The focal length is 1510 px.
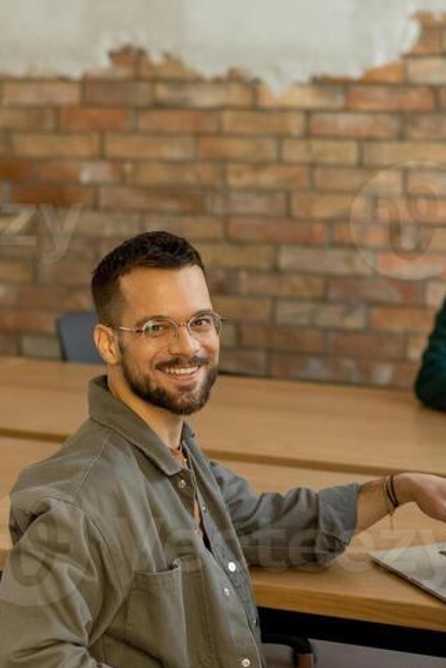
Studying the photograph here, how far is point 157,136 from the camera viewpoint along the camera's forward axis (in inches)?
193

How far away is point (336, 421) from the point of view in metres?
3.51

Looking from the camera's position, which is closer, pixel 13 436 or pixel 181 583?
pixel 181 583

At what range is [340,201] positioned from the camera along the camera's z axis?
467cm

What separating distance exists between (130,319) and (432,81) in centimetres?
248

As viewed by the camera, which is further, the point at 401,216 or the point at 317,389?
the point at 401,216

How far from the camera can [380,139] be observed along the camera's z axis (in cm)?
457

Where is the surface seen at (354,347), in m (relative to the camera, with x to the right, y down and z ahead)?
(0.41, 0.04, 4.74)

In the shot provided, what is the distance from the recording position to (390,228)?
15.1 feet

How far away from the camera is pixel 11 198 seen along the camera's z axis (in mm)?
5165

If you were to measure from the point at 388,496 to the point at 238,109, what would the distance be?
8.09ft

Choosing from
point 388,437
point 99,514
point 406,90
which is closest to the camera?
point 99,514

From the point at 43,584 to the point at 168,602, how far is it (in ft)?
0.69

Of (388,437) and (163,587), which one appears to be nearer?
(163,587)

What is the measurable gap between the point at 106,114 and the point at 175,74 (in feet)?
0.92

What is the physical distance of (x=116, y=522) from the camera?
2110 millimetres

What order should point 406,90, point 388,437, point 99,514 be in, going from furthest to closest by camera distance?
point 406,90
point 388,437
point 99,514

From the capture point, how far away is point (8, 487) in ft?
9.66

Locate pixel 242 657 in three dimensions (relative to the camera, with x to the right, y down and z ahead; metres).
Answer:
(0.03, 0.46, 2.18)

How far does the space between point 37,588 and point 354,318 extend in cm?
284

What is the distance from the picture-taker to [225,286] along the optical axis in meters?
4.89

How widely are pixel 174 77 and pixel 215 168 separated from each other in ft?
1.06

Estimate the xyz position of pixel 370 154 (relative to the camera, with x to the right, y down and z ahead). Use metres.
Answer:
(0.45, -0.55, 4.59)
